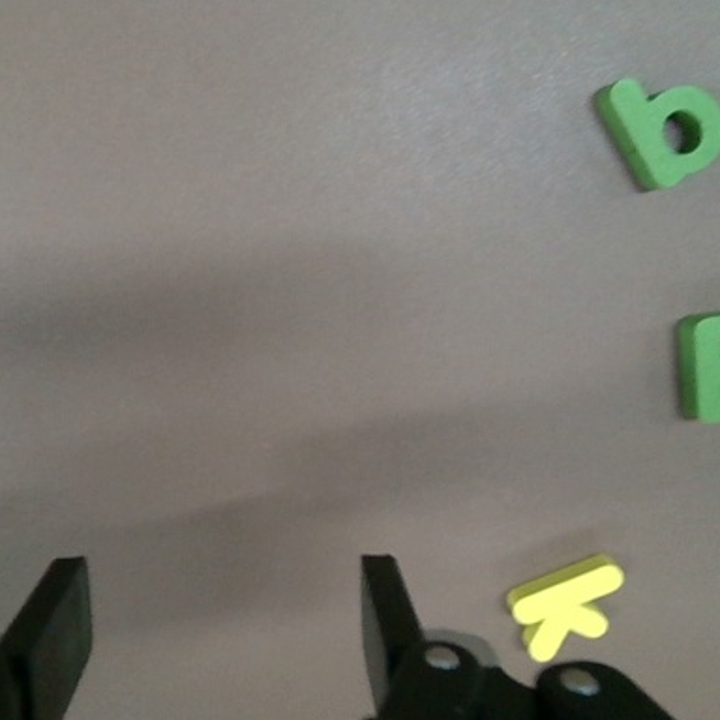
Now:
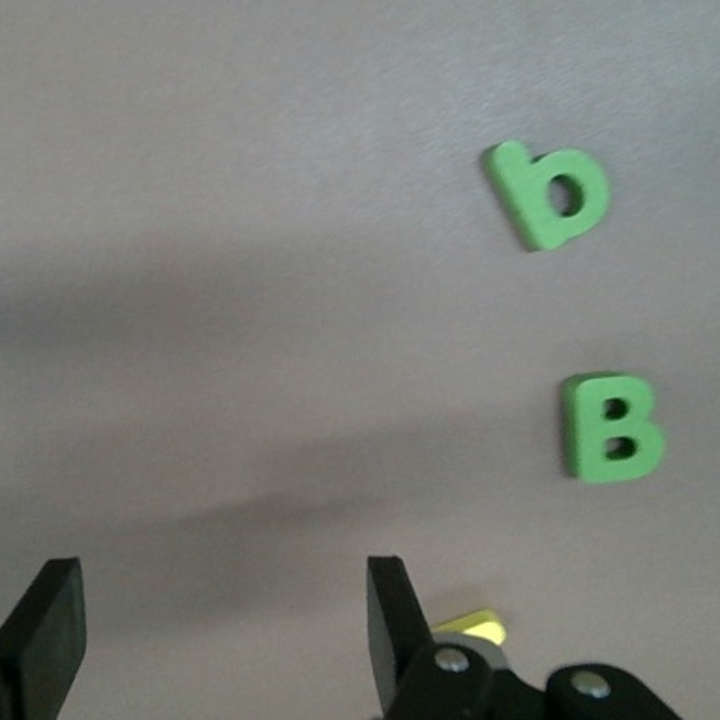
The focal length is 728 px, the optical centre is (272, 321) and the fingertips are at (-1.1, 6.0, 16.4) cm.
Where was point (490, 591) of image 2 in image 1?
[605, 535]
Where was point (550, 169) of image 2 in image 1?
[666, 107]
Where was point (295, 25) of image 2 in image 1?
out of view
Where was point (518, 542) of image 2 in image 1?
[633, 486]
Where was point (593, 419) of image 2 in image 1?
[711, 358]
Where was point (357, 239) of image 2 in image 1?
[468, 185]
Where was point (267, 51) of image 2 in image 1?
out of view
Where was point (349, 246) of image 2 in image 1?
[461, 192]
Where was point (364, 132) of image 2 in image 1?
[476, 77]
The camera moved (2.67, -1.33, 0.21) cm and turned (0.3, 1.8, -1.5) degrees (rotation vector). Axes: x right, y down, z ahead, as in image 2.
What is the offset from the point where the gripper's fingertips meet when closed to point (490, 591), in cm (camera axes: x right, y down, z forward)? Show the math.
Same point in image 1: (605, 535)
Lens distortion: small
Without the rotation = (605, 535) rotated by (-0.3, -1.8, 1.5) degrees = (573, 544)
Parallax in x = 573 − 490 = 83 px
Pixels from centre = 573 − 272 = 301 px
Depth = (focal length × move right − pixels from centre × move ahead) ÷ parallax = (728 × 2.67 − 301 × 0.21) ÷ 83 = (1943.76 − 63.21) ÷ 83 = 1880.55 ÷ 83 = 22.7 cm
Right of the camera = (x − centre x) × depth ÷ focal length = (490 − 272) × 22.7 ÷ 728 = 6.8 cm
Down from the camera = (y − centre y) × depth ÷ focal length = (591 − 321) × 22.7 ÷ 728 = 8.4 cm
Offset = (right, down, depth) − fingertips = (6.8, 8.4, 22.7) − (-1.1, 6.0, 16.4) = (7.9, 2.4, 6.3) cm
Between the fingers? no
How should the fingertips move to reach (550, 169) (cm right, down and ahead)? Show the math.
Same point in image 1: (666, 107)
Lens distortion: small
Without the rotation = (666, 107) rotated by (-0.3, -1.8, 1.5) degrees = (642, 124)
Parallax in x = 642 − 550 = 92 px
Pixels from centre = 642 − 272 = 370 px
Depth = (focal length × move right − pixels from centre × move ahead) ÷ parallax = (728 × 2.67 − 370 × 0.21) ÷ 92 = (1943.76 − 77.7) ÷ 92 = 1866.06 ÷ 92 = 20.3 cm
Right of the camera = (x − centre x) × depth ÷ focal length = (550 − 272) × 20.3 ÷ 728 = 7.8 cm
Down from the camera = (y − centre y) × depth ÷ focal length = (169 − 321) × 20.3 ÷ 728 = -4.2 cm
Offset = (right, down, depth) − fingertips = (7.8, -4.2, 20.3) − (-1.1, 6.0, 16.4) = (8.9, -10.2, 3.9) cm
Between the fingers? no
